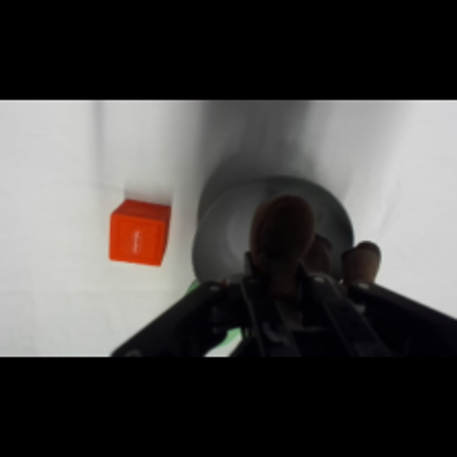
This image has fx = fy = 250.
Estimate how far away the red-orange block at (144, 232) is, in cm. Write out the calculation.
True span ≈ 5.6 cm
Edge pixels: (111, 228), (166, 235)
Span in the image = √((166 - 111)² + (235 - 228)²) = 55 px
Depth = focal length × true span / span in the image = 250 × 5.6 / 55 = 25.5 cm
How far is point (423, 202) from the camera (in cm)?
32.1
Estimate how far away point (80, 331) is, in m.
0.36
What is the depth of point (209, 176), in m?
0.29
